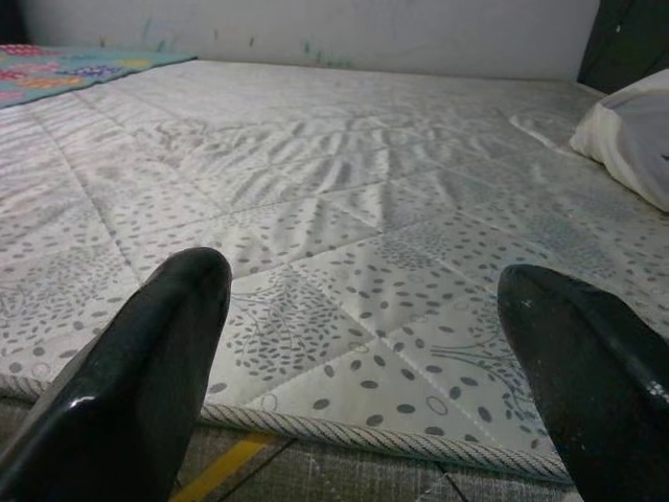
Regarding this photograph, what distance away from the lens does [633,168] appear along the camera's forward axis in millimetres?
496

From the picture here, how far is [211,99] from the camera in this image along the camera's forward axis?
83.4cm

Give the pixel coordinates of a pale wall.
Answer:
(313, 26)

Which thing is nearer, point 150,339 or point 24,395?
point 150,339

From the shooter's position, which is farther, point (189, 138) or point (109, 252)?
point (189, 138)

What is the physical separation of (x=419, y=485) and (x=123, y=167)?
461 mm

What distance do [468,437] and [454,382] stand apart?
34mm

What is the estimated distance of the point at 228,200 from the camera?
0.422 m

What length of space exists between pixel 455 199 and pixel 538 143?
0.326 meters

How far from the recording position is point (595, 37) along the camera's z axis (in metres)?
1.167

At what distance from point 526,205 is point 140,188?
0.406 meters

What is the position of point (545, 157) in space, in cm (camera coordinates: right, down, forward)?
(30.2, -13.3, 61.7)

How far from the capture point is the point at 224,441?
0.200 m

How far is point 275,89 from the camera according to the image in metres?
0.966

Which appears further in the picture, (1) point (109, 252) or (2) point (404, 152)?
(2) point (404, 152)

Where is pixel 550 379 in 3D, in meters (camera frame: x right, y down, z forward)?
(0.040, 0.025, 0.080)

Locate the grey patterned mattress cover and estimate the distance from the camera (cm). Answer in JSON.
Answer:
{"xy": [345, 229], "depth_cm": 37.7}

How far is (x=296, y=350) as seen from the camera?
0.241m

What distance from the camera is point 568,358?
7.4cm
